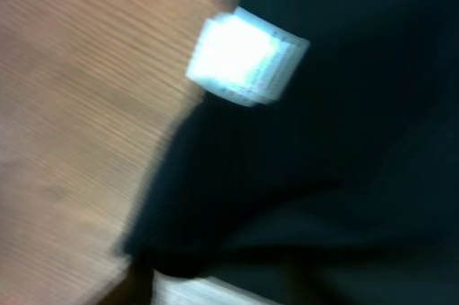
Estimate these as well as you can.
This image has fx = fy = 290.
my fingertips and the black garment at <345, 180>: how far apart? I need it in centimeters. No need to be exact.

11 centimeters.

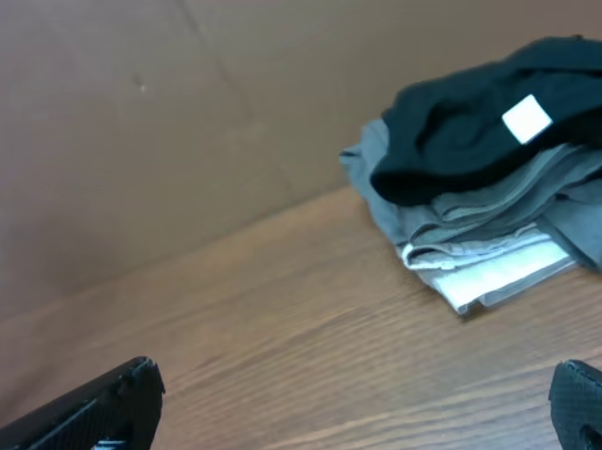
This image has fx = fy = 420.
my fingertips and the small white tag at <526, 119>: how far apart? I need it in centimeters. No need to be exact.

29 centimeters.

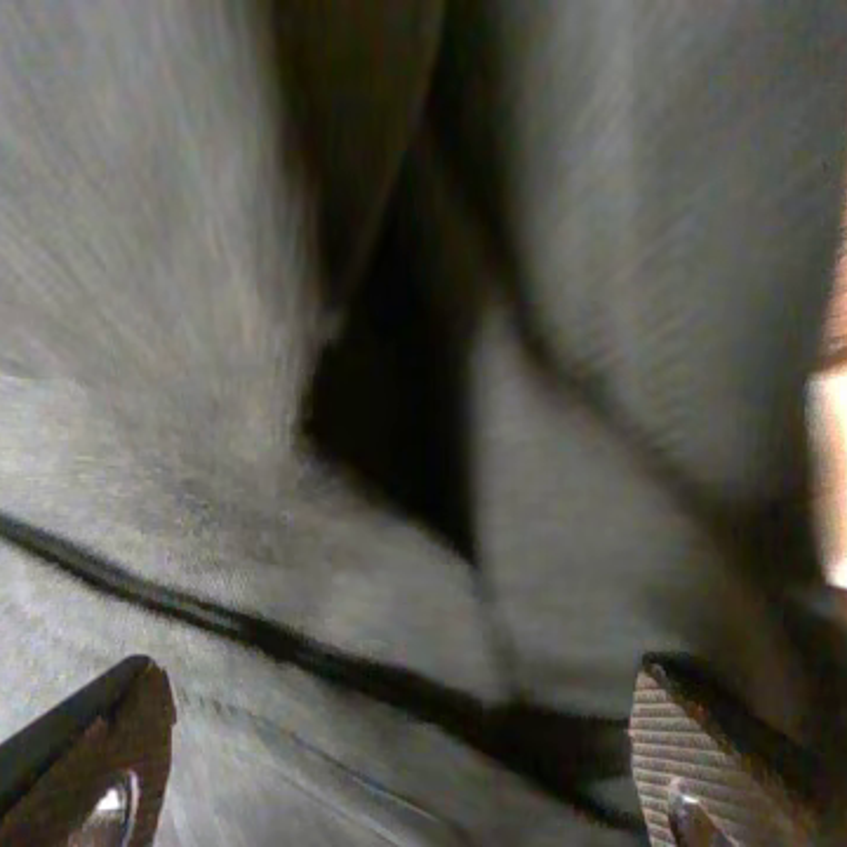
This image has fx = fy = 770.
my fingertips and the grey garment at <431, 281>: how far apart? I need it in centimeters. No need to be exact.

5 centimeters.

